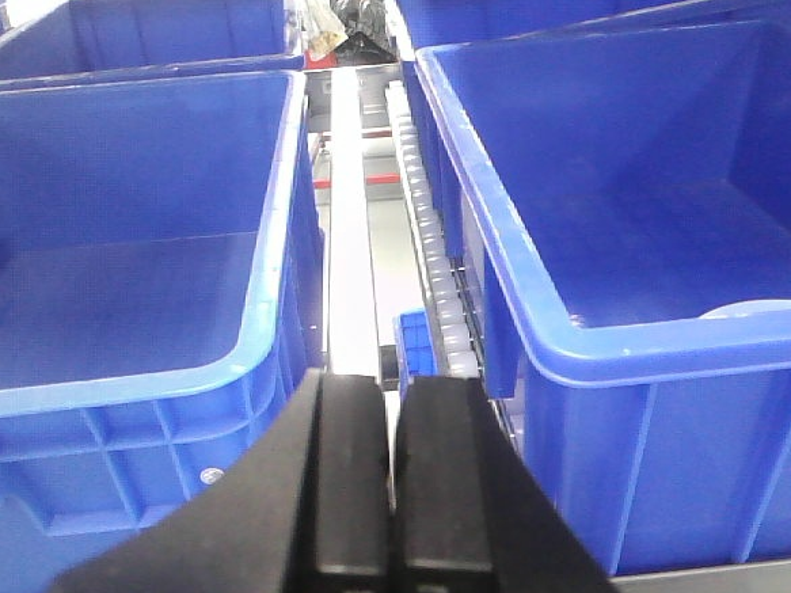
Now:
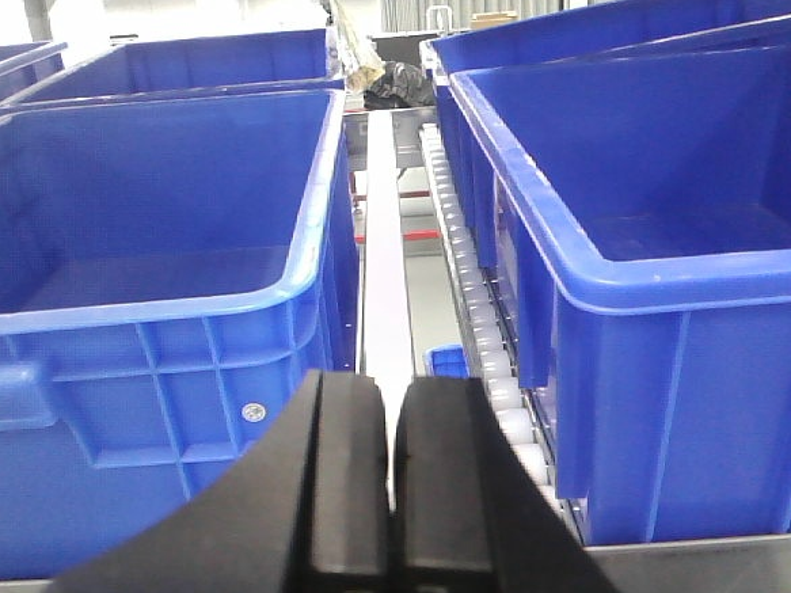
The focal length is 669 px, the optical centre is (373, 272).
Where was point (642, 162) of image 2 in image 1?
[612, 141]
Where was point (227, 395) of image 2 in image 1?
[182, 465]
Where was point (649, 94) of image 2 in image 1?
[620, 72]
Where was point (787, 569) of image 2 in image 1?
out of view
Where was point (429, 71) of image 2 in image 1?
[394, 38]
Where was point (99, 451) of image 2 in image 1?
[52, 517]
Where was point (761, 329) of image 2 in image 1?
[729, 390]
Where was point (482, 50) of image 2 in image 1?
[450, 8]
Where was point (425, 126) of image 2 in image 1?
[391, 85]
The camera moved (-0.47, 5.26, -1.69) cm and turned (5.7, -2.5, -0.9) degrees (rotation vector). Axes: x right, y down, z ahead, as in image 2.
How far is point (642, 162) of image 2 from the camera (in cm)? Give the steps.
In image 1: (612, 141)
Lens distortion: small
Without the rotation = (612, 141) rotated by (-5.7, 2.5, 0.9) degrees = (643, 211)
Shift in y = 211 - 162 = 49 px
Pixels from centre = 211 - 272 = -61 px
Depth = (focal length × move down - pixels from centre × move ahead) / shift = (669 × 5.26 - (-61) × (-1.69)) / 49 = (3518.94 - 103.09) / 49 = 3415.85 / 49 = 69.7 cm
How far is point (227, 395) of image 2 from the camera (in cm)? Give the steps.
In image 1: (182, 465)
Lens distortion: small
Without the rotation = (182, 465) rotated by (-5.7, 2.5, 0.9) degrees = (204, 534)
Shift in y = 534 - 395 = 139 px
Pixels from centre = 534 - 272 = 262 px
Depth = (focal length × move down - pixels from centre × move ahead) / shift = (669 × 5.26 - 262 × (-1.69)) / 139 = (3518.94 - (-442.78)) / 139 = 3961.72 / 139 = 28.5 cm
